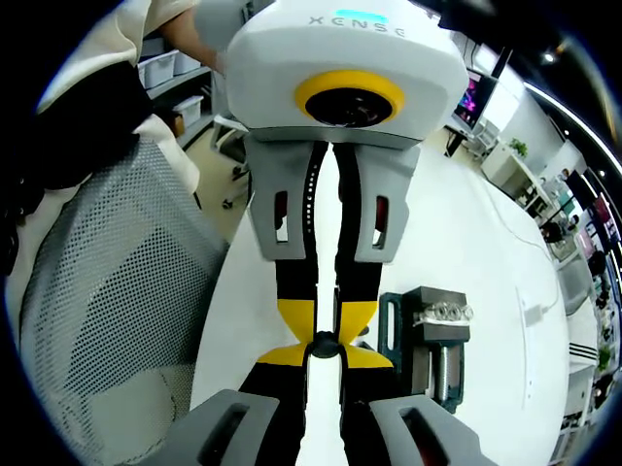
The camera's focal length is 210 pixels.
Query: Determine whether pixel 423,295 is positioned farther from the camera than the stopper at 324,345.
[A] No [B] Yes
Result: B
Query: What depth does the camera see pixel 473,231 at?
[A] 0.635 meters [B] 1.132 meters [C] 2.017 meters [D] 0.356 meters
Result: D
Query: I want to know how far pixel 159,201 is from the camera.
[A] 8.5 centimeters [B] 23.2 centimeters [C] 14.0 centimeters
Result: C
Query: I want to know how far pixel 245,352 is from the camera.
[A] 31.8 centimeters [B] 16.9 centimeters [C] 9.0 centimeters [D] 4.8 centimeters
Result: B
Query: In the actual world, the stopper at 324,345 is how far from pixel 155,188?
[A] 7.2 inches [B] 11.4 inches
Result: A
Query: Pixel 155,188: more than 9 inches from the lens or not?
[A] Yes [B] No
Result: B
